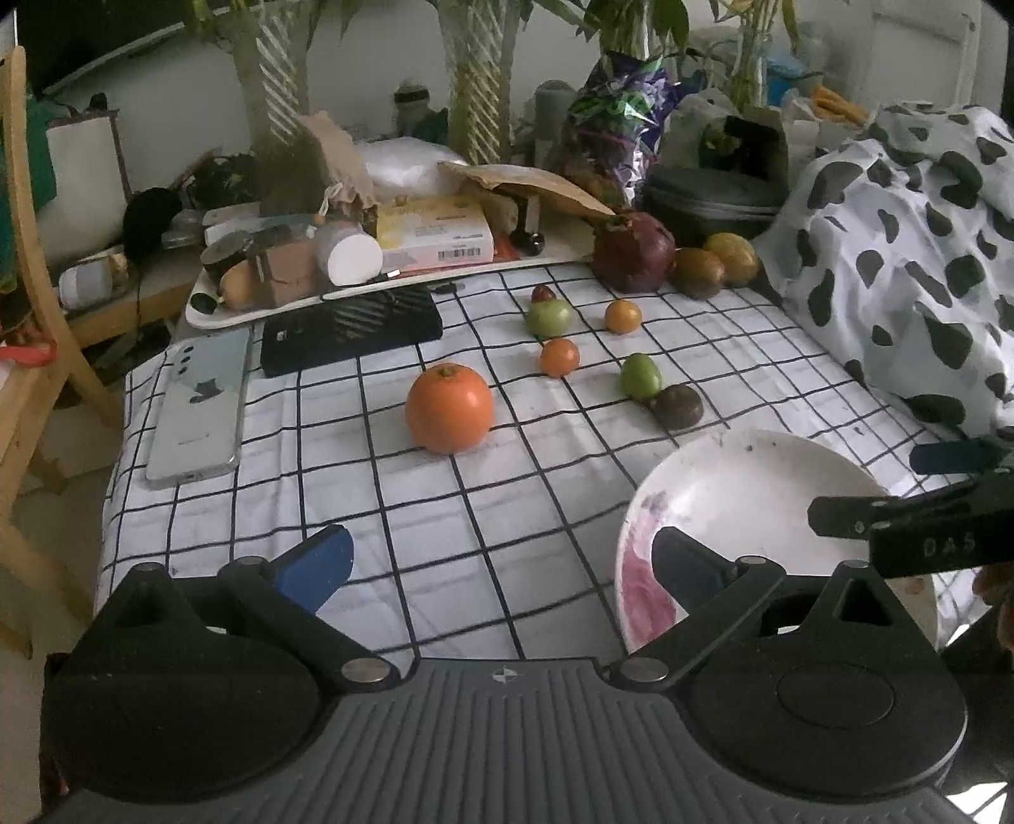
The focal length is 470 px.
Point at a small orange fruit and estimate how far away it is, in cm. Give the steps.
Location: (558, 359)
Opposite edges: (559, 338), (559, 377)
Size in the image = 377 - 338 = 39 px
Real size: about 2.7 cm
Depth = focal length * real size / size in the image = 470 * 2.7 / 39 = 32.5 cm
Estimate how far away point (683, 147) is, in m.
0.581
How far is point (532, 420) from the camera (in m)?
0.300
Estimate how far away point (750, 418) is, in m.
0.304
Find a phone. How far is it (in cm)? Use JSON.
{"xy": [198, 430], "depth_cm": 27.6}
